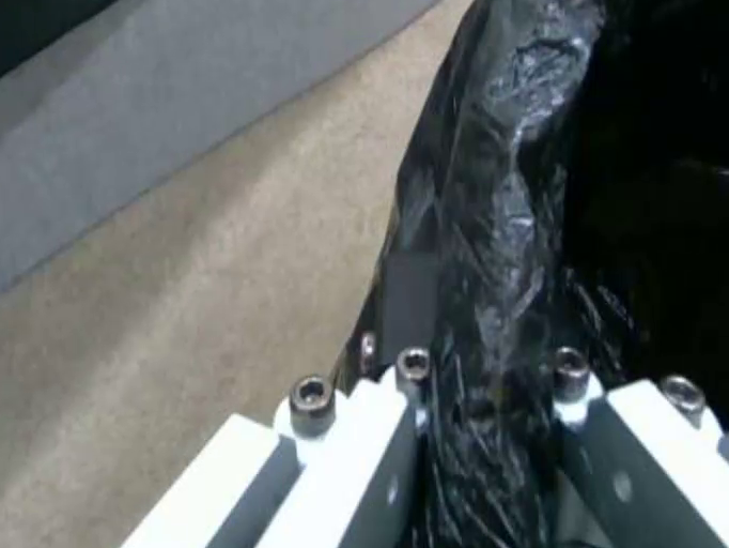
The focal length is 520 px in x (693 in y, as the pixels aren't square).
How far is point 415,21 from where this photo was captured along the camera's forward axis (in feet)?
2.385

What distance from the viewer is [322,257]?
540mm

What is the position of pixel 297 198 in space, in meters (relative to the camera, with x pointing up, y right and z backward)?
(0.062, -0.071, -0.573)

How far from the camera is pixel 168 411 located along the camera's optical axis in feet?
1.504

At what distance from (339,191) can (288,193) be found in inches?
2.19

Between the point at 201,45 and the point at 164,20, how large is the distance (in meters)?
0.046

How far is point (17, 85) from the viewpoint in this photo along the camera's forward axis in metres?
0.393

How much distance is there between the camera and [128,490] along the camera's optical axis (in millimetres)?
428

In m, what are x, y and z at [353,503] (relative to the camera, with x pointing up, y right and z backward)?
(-0.022, -0.001, -0.070)

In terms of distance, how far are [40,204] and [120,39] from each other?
0.425 feet

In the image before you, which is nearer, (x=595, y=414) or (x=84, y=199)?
(x=595, y=414)

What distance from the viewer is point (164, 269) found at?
0.520 m

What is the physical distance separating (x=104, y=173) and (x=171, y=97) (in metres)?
0.080

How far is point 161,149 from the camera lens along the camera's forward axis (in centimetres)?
53.7

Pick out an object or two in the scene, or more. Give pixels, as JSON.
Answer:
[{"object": "trash bin", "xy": [539, 125]}]

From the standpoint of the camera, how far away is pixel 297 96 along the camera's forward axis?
25.14 inches

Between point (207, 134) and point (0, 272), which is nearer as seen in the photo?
point (0, 272)

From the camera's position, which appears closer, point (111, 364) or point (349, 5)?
point (111, 364)
